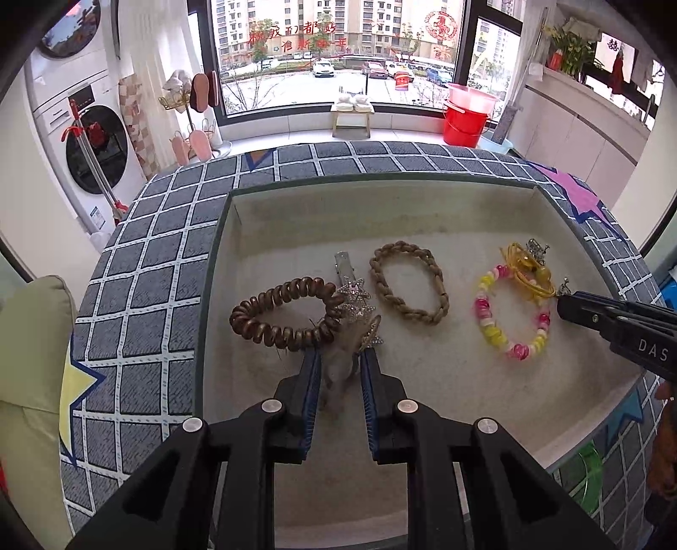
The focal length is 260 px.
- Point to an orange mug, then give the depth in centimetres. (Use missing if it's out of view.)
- missing
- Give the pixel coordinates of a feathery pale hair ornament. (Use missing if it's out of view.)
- column 338, row 372
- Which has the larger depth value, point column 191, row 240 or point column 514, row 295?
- Point column 191, row 240
